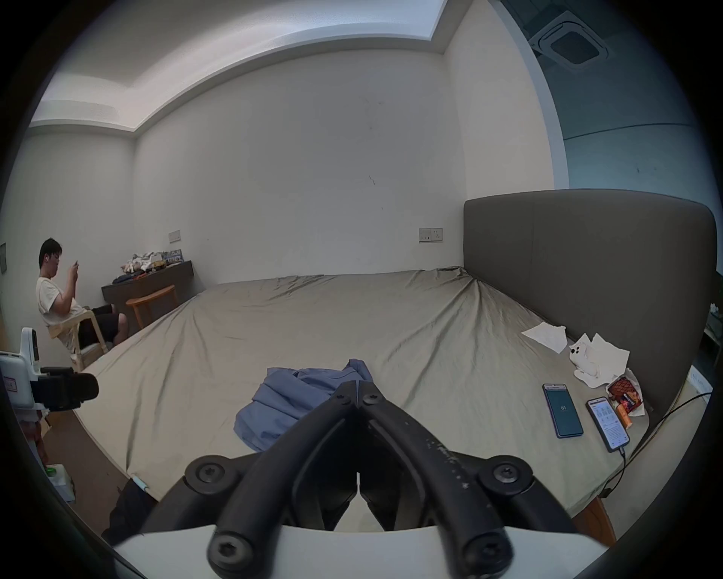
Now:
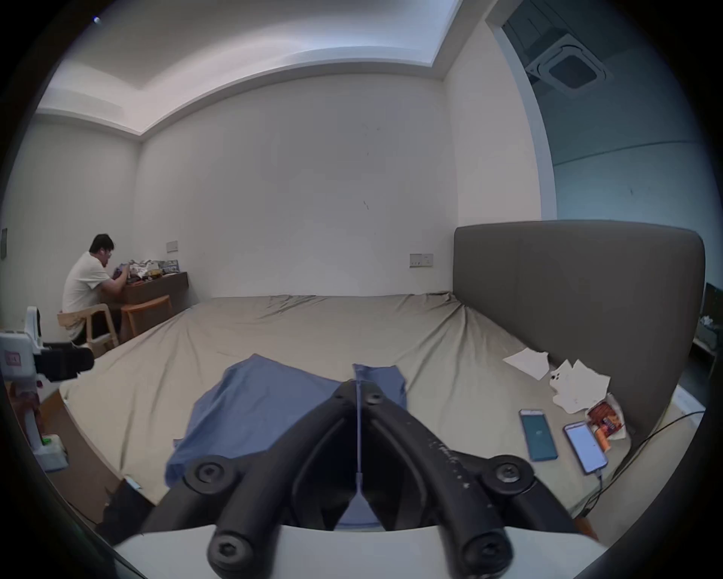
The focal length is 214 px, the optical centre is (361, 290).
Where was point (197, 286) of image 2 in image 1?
[202, 274]
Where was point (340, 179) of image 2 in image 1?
[343, 155]
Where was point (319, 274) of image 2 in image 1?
[326, 253]
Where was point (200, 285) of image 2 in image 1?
[205, 273]
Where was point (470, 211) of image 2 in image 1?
[479, 184]
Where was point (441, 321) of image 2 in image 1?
[455, 296]
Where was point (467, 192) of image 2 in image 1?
[475, 165]
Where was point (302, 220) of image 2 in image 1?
[306, 199]
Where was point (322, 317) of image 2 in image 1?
[332, 296]
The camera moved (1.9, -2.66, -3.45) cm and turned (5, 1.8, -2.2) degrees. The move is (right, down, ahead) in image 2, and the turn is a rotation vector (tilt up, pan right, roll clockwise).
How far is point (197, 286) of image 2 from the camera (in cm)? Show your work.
Same point in image 1: (202, 274)
Lens distortion: too large to triangulate
Estimated depth ≈ 154.4 cm
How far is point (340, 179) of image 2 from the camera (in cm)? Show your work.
Same point in image 1: (343, 155)
Lens distortion: too large to triangulate
Estimated depth ≈ 137.7 cm
